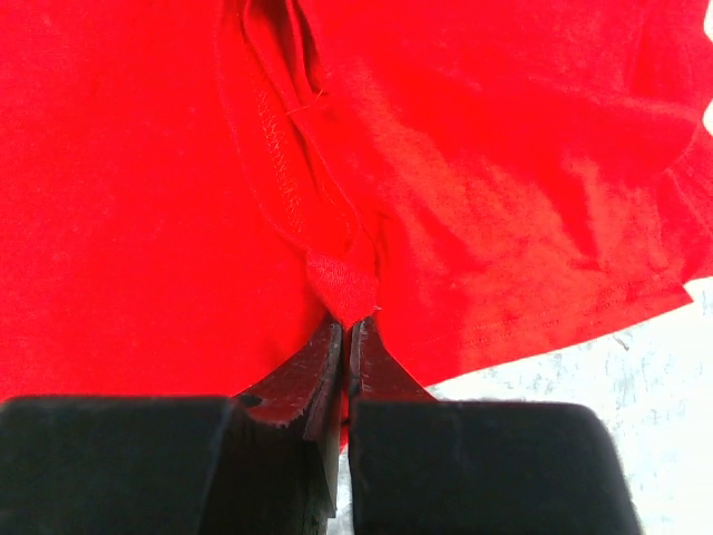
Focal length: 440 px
- camera-nearest of the surface at column 647, row 495 and the surface at column 505, row 41: The surface at column 505, row 41.
- the surface at column 421, row 58 to the surface at column 115, row 70 straight line: 11.6 cm.
- the surface at column 115, row 70 depth estimate: 15.6 cm.
